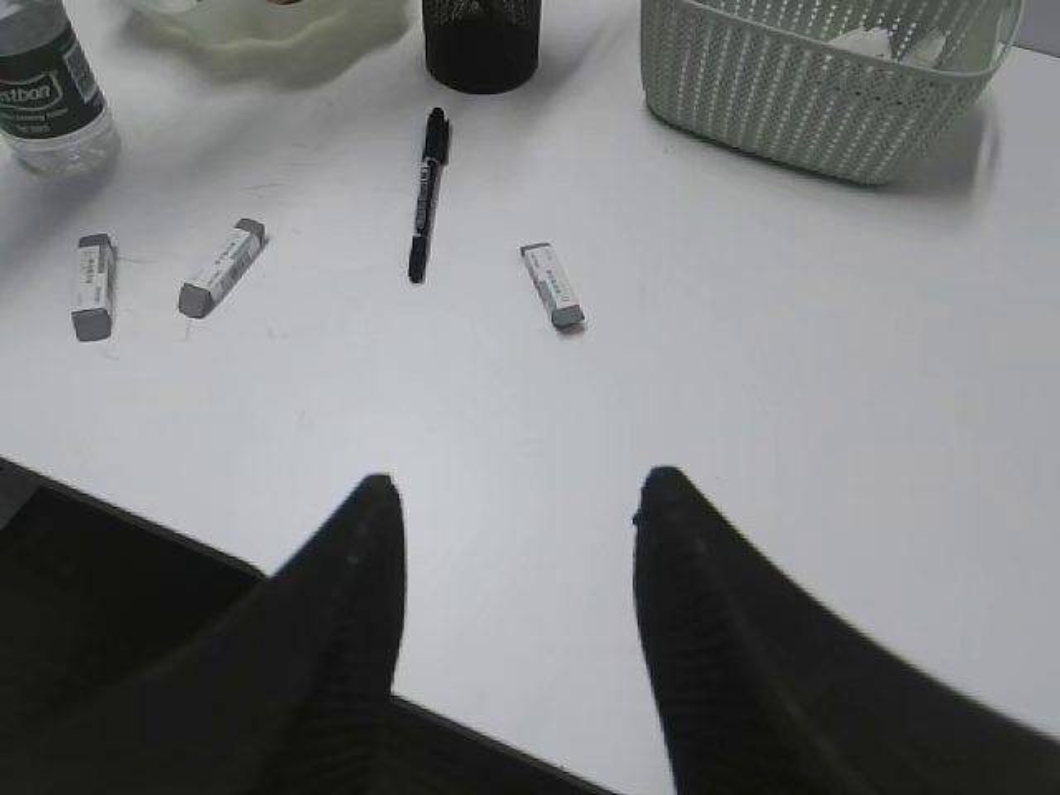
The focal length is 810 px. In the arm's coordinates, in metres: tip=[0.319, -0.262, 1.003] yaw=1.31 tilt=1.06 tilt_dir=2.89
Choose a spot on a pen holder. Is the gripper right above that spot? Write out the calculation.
Pen holder: at (481, 40)
Spot straight below the gripper: (523, 792)
Gap right in the image ≈ -0.021 m
Gap up in the image ≈ 0.393 m
Image right, in the arm's axes = (cos(yaw), sin(yaw)) = (cos(1.31), sin(1.31)) = (0.258, 0.966)
Image up, in the arm's axes = (-sin(yaw), cos(yaw)) = (-0.966, 0.258)
Move = gap right · image right + gap up · image up = -0.021 · (0.258, 0.966) + 0.393 · (-0.966, 0.258) = (-0.385, 0.081) m
Goal = tip + move = (0.319, -0.262) + (-0.385, 0.081) = (-0.066, -0.181) m
Distance to move = √((-0.385)² + 0.081²) = 0.393 m
Lined up (within 0.02 m)? 0.393 ≥ 0.02, so no
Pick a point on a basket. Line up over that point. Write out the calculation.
Basket: at (749, 75)
Spot straight below the gripper: (523, 792)
Gap right in the image ≈ 0.125 m
Gap up in the image ≈ 0.337 m
Image right, in the arm's axes = (cos(yaw), sin(yaw)) = (cos(1.31), sin(1.31)) = (0.258, 0.966)
Image up, in the arm's axes = (-sin(yaw), cos(yaw)) = (-0.966, 0.258)
Move = gap right · image right + gap up · image up = 0.125 · (0.258, 0.966) + 0.337 · (-0.966, 0.258) = (-0.293, 0.208) m
Goal = tip + move = (0.319, -0.262) + (-0.293, 0.208) = (0.026, -0.054) m
Distance to move = √((-0.293)² + 0.208²) = 0.359 m
Already lined up (within 0.02 m)? 0.359 ≥ 0.02, so no
